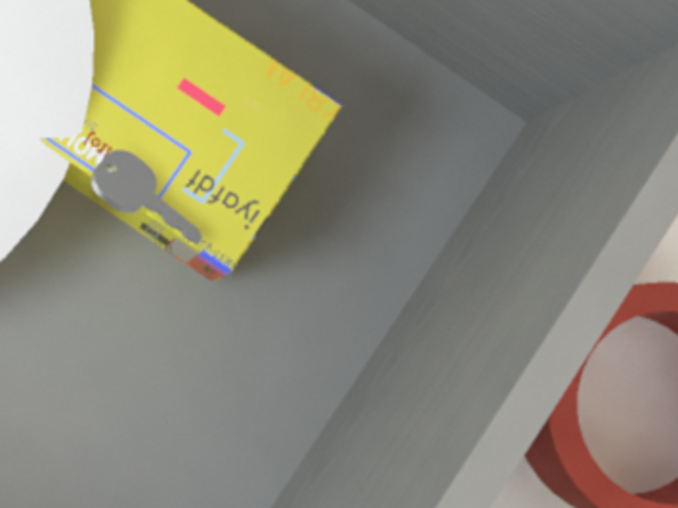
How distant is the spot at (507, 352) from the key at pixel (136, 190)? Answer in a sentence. The distance is about 16.2 cm.
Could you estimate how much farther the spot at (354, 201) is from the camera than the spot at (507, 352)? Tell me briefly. 18.9 cm more distance.
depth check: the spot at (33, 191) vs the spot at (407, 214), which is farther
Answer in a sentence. The spot at (407, 214) sits farther back.
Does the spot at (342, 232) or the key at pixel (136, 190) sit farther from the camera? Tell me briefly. the spot at (342, 232)
